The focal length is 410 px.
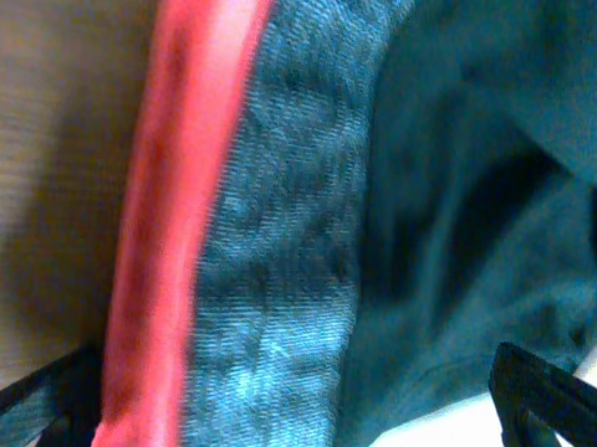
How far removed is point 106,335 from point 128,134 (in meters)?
0.048

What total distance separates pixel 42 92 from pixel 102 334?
5.6 cm

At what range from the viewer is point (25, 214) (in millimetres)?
82

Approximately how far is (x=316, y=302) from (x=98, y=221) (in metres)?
0.061

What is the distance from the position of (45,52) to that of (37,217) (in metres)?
0.033

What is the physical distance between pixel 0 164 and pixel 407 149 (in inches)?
4.28

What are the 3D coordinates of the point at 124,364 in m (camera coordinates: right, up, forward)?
(-0.039, -0.032, 0.091)

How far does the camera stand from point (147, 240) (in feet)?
0.288

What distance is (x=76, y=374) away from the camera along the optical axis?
0.085 metres

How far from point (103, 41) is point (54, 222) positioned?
0.128 feet

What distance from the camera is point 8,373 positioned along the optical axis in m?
0.088

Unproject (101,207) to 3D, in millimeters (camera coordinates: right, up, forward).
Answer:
(-44, 3, 89)

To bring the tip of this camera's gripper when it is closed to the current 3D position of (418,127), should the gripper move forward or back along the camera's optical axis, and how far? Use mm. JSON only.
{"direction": "forward", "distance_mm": 38}

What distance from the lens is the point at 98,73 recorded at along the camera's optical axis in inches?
3.23

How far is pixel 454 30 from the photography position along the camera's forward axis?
0.431ft

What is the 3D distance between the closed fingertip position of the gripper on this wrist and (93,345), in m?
0.048

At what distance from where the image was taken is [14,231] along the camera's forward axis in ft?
0.267

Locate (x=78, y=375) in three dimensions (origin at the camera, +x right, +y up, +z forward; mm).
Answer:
(-47, -33, 86)

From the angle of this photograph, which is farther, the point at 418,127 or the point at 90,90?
the point at 418,127

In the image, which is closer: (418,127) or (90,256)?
(90,256)

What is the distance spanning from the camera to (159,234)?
8.8 cm

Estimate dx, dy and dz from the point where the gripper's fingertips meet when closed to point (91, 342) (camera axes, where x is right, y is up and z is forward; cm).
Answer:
(-4.9, 0.6, 0.1)

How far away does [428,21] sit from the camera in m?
0.126

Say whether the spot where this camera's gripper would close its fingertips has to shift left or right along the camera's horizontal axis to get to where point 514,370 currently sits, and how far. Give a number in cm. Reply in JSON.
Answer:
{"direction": "right", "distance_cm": 4.7}
